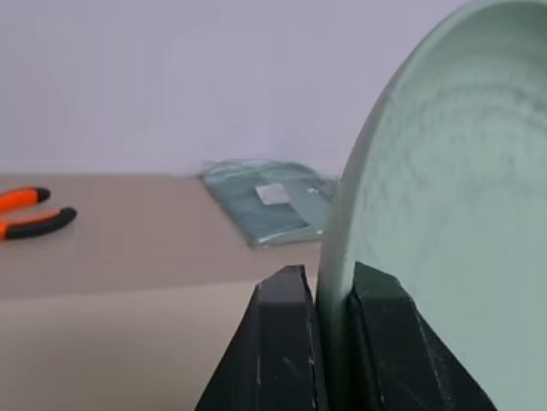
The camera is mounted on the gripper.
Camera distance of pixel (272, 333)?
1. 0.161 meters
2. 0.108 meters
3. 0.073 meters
3
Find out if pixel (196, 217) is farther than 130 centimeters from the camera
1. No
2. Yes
1
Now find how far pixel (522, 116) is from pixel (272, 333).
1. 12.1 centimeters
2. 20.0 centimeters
1
